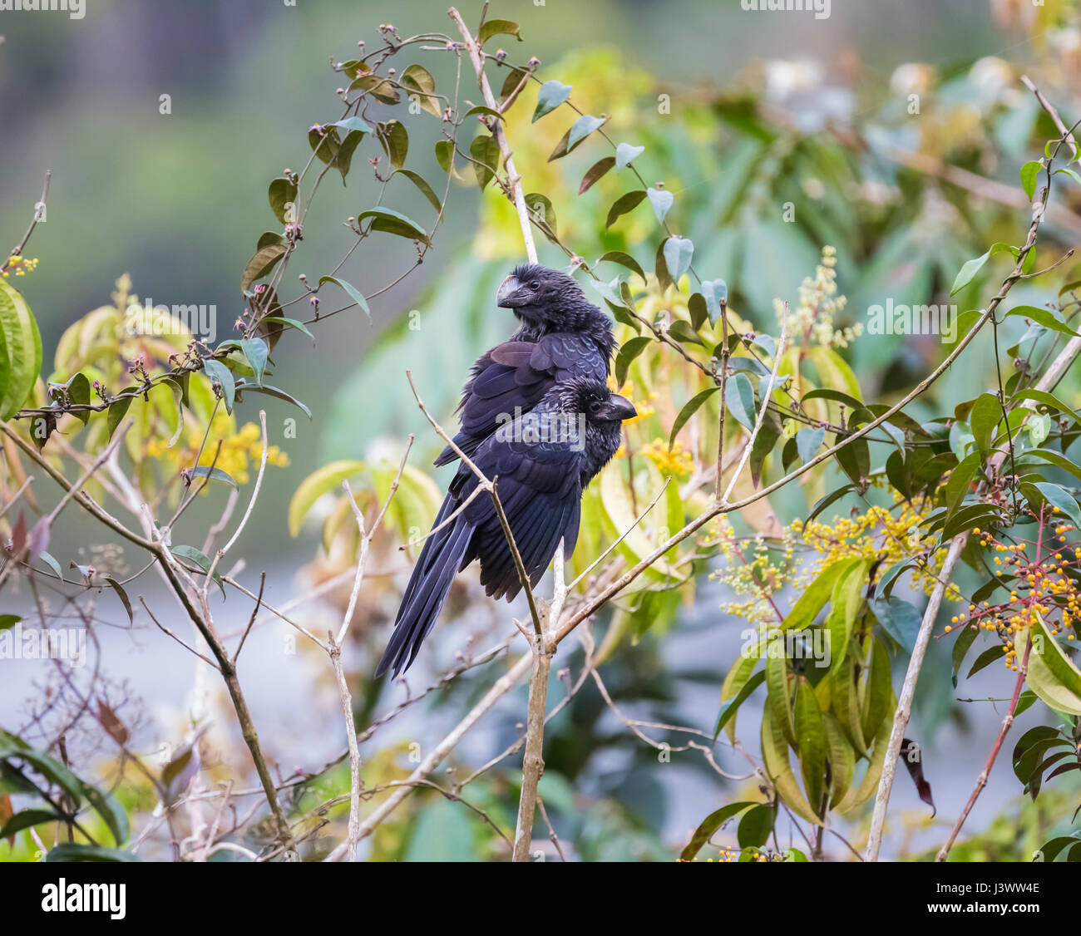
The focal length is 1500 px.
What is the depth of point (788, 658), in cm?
127.0
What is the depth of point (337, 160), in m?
1.210
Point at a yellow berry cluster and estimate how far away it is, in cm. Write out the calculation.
Pixel: (875, 542)
Opposite edges: (792, 529), (948, 550)
Apparent span = sqrt((948 - 792)^2 + (550 - 529)^2) = 157 px
Physical span: about 13.1 cm
Distance from the camera = focal length * physical span / apparent span = 1500 * 13.1 / 157 = 125.2 cm
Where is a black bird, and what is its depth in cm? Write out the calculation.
Pixel: (526, 500)
Opposite edges: (375, 673), (609, 391)
Apparent span = sqrt((609 - 375)^2 + (673 - 391)^2) = 366 px
Physical span: about 30.0 cm
Distance from the camera = focal length * physical span / apparent span = 1500 * 30.0 / 366 = 123.0 cm
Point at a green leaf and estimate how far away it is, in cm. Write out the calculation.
Pixel: (810, 742)
Opposite edges: (803, 677), (818, 813)
Apparent span = sqrt((818 - 803)^2 + (813 - 677)^2) = 137 px
Physical span: about 11.4 cm
Distance from the camera = focal length * physical span / apparent span = 1500 * 11.4 / 137 = 124.8 cm
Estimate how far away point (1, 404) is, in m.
1.025
